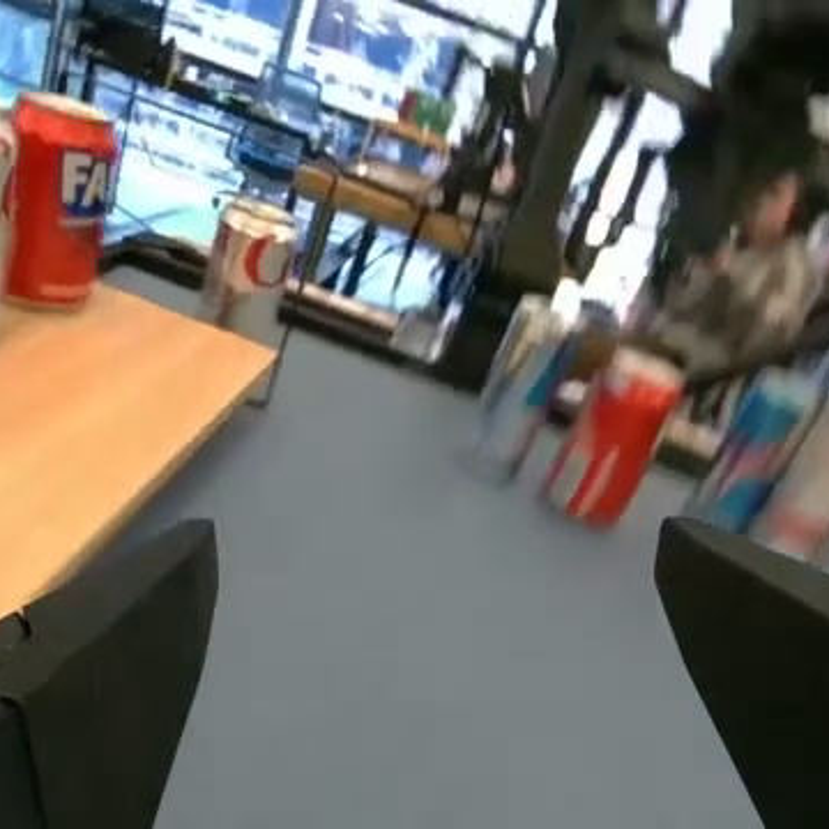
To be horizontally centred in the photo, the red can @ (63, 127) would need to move right.
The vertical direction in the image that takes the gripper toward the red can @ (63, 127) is up.
